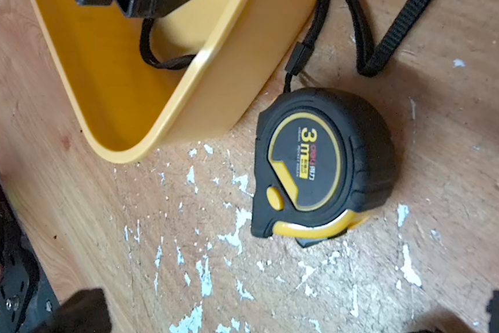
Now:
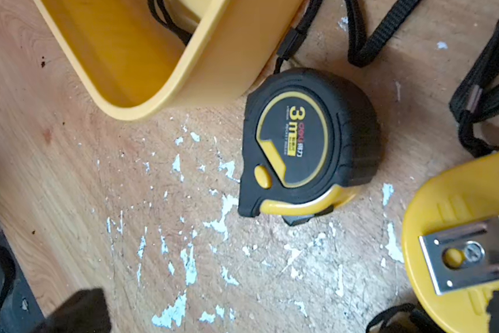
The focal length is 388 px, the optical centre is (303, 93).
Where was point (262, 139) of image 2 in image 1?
[273, 159]
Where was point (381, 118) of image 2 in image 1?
[395, 137]
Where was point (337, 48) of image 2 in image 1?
[350, 63]
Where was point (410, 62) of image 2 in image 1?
[425, 79]
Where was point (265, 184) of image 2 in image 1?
[278, 205]
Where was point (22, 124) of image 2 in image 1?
[42, 130]
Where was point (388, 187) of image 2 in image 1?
[403, 208]
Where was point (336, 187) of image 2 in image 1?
[349, 212]
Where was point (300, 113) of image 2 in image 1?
[311, 134]
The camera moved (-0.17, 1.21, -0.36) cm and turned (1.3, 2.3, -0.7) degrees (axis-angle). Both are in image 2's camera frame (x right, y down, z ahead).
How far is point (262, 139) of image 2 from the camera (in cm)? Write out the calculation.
In image 1: (273, 159)
Lens distortion: small
Without the rotation = (273, 159) rotated by (-1.3, -2.3, 0.7) degrees = (256, 168)
Disparity in y = 168 − 139 = 29 px
Pixels from centre = 168 − 93 = 75 px
Depth = (focal length × move down − pixels from centre × move ahead) / disparity = (388 × 1.21 − 75 × (-0.36)) / 29 = (469.48 − (-27)) / 29 = 496.48 / 29 = 17.1 cm
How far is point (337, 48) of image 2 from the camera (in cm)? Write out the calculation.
In image 1: (350, 63)
Lens distortion: small
Without the rotation = (350, 63) rotated by (-1.3, -2.3, 0.7) degrees = (335, 72)
Disparity in y = 72 − 48 = 24 px
Pixels from centre = 72 − 93 = -21 px
Depth = (focal length × move down − pixels from centre × move ahead) / disparity = (388 × 1.21 − (-21) × (-0.36)) / 24 = (469.48 − 7.56) / 24 = 461.92 / 24 = 19.2 cm
